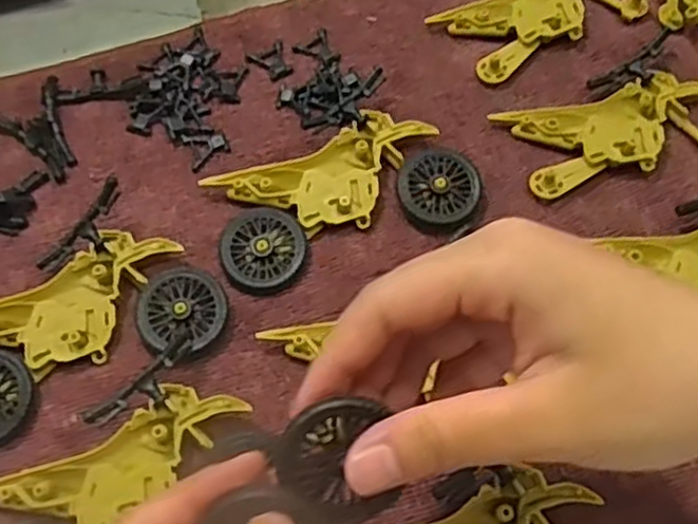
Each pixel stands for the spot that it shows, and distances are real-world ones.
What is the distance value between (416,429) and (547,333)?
0.042m

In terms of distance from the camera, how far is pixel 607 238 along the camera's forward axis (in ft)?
1.062

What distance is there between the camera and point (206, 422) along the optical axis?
29.2 cm

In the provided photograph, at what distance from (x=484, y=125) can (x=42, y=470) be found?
241 mm

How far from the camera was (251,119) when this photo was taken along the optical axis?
0.358 meters

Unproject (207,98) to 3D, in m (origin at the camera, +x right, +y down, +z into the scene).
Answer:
(-0.068, -0.079, 0.361)

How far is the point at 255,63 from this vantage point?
370mm

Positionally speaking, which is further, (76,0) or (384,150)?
(76,0)

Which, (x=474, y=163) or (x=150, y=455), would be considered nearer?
(x=150, y=455)

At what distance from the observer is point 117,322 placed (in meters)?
0.311

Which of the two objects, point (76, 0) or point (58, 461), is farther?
point (76, 0)

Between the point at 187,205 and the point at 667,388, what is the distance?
22.4 cm

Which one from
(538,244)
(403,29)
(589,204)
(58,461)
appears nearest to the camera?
(538,244)

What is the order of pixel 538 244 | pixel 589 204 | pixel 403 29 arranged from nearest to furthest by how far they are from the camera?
1. pixel 538 244
2. pixel 589 204
3. pixel 403 29

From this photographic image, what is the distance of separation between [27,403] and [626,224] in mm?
266

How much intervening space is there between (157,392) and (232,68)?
166 mm

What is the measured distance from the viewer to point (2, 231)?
1.092 ft

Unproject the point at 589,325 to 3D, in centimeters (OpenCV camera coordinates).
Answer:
(5.9, 1.6, 18.3)

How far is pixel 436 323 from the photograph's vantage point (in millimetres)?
200

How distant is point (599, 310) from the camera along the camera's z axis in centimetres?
18.3

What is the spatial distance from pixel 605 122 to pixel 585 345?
0.645 feet

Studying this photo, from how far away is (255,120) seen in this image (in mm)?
358

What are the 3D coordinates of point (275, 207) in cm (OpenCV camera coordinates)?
(-3.3, -2.4, 33.2)
